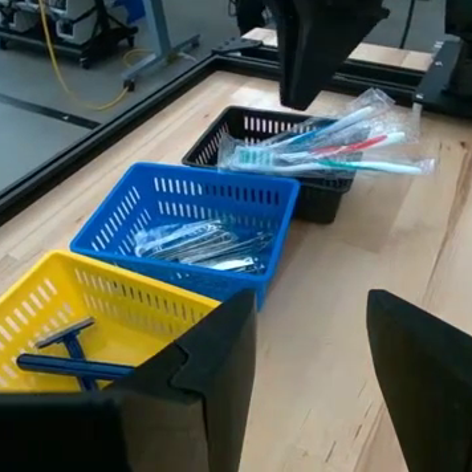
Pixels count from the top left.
### State which side of the image the black bin @ (249,125) should be moved toward to align with the gripper.
Right.

### In the camera's frame, what displacement brings the blue bin @ (163,194) to where the yellow bin @ (73,288) is? Give left/right, up/down and forward/back.
4.8 centimeters to the left, 7.8 centimeters down, 7.7 centimeters back.

### Tell me whether the black bin @ (249,125) needs to go down or up in the image to reach the yellow bin @ (73,288).
Down.

